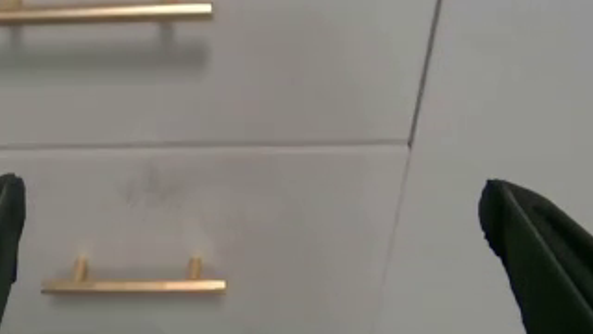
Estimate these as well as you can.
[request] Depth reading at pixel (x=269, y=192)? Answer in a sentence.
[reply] It's roughly 39.3 cm from the lens.
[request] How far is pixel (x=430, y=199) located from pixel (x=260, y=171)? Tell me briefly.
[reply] 11.4 cm
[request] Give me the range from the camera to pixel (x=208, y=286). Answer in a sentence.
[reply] Pixel (x=208, y=286) sits about 43.2 cm away.
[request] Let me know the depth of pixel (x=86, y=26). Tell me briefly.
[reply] About 31.3 cm.
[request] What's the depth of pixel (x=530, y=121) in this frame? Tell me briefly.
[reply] 37.3 cm, roughly.
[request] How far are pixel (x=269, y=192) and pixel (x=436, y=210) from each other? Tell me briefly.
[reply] roughly 11.1 cm
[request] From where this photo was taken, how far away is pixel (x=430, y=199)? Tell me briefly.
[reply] Looks like 40.7 cm.
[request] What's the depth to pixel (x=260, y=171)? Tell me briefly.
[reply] Depth: 38.1 cm.
